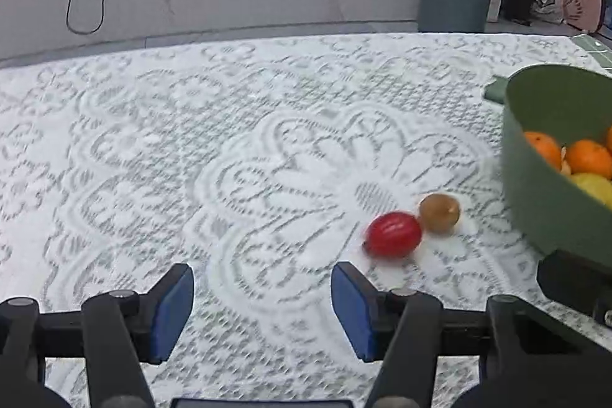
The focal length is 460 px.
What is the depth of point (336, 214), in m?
0.312
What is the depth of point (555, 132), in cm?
34.5
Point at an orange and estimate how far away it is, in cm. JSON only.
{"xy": [585, 155], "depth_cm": 30.6}
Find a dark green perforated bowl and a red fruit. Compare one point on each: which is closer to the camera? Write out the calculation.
Dark green perforated bowl: pixel (564, 102), depth: about 33.3 cm
Red fruit: pixel (391, 234), depth: about 26.7 cm
Comparison: 26.7 < 33.3
Answer: red fruit
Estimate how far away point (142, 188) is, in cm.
33.4
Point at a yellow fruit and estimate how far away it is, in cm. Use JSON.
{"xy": [599, 183], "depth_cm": 24.1}
